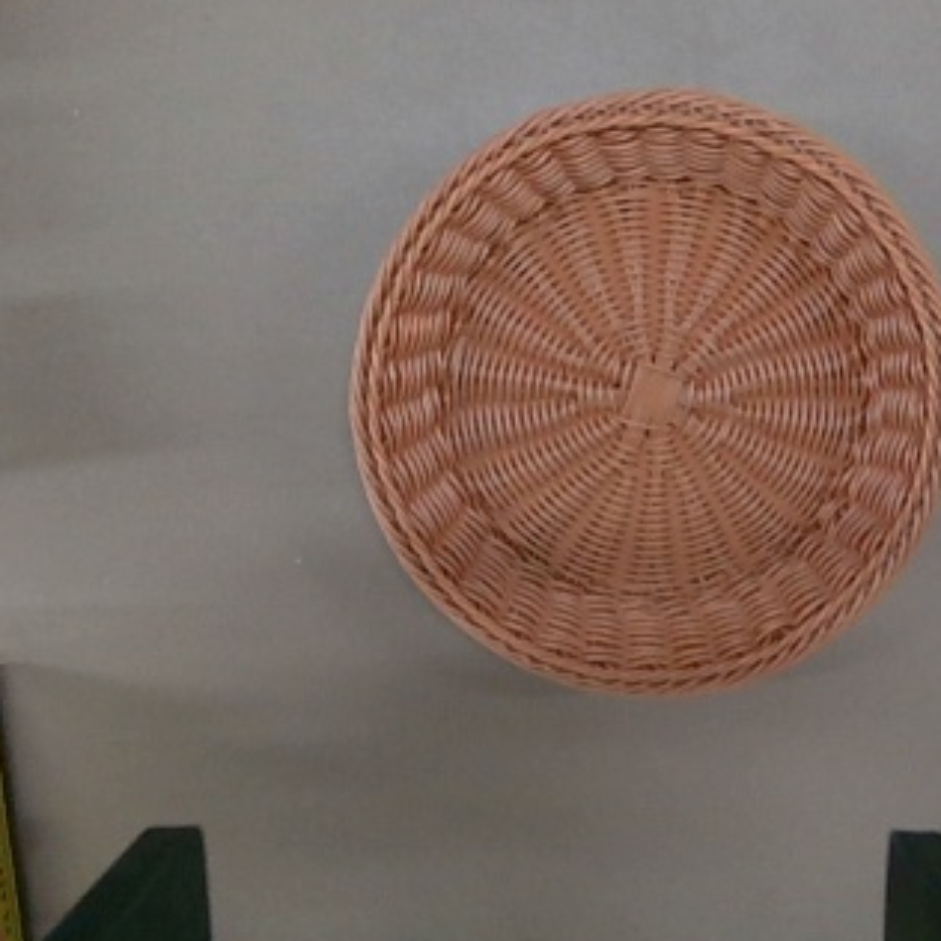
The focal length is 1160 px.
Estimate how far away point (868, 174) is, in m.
0.599
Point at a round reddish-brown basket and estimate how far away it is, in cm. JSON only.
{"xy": [656, 388], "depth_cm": 60.0}
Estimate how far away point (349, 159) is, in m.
0.589
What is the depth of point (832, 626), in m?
0.579
